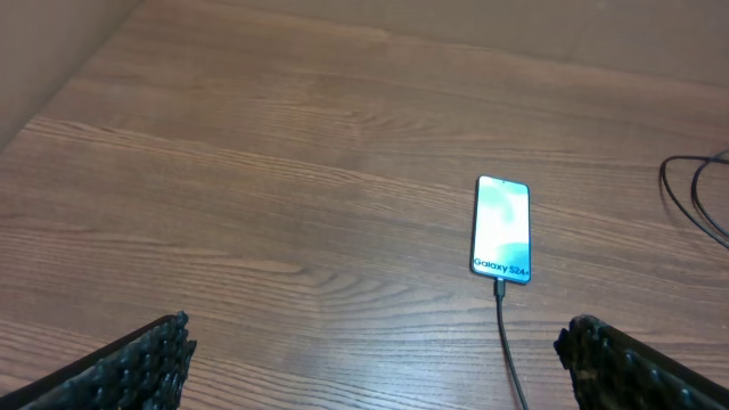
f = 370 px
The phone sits 431 mm from the gripper's fingertips.
